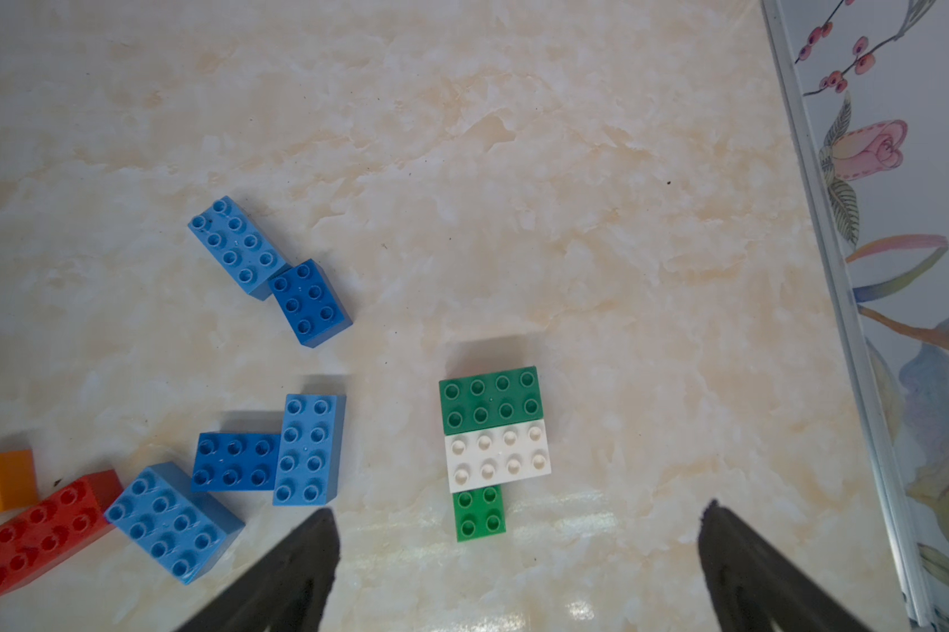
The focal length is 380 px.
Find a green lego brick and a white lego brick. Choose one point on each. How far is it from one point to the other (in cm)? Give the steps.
Green lego brick: pixel (498, 399), depth ≈ 24.4 cm
White lego brick: pixel (498, 455), depth ≈ 23.7 cm
Gap across the image ≈ 3.2 cm
Depth gap = 24.4 - 23.7 = 0.7 cm
Distance = √(gap across the image² + depth gap²) = √(3.2² + 0.7²) = 3.3 cm
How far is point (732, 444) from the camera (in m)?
0.299
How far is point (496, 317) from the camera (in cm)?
29.5
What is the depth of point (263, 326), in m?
0.272
